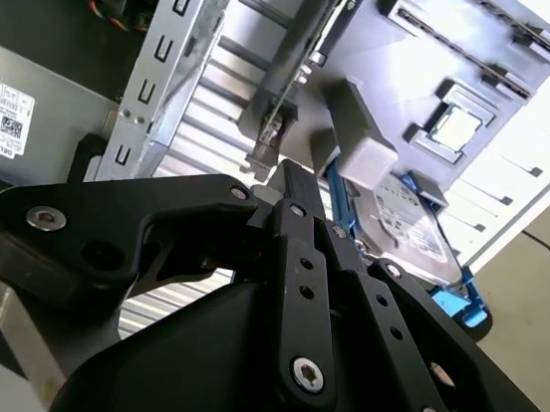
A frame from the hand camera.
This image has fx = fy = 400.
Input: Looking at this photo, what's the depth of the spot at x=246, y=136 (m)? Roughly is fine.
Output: 0.37 meters
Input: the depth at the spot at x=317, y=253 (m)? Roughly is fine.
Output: 0.10 meters
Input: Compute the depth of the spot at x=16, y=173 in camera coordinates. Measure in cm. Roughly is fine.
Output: 22 centimeters
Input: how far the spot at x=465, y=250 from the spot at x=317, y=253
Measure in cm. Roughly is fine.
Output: 41 centimeters
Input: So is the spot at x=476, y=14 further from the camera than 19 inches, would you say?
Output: No
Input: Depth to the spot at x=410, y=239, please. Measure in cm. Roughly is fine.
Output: 29 centimeters
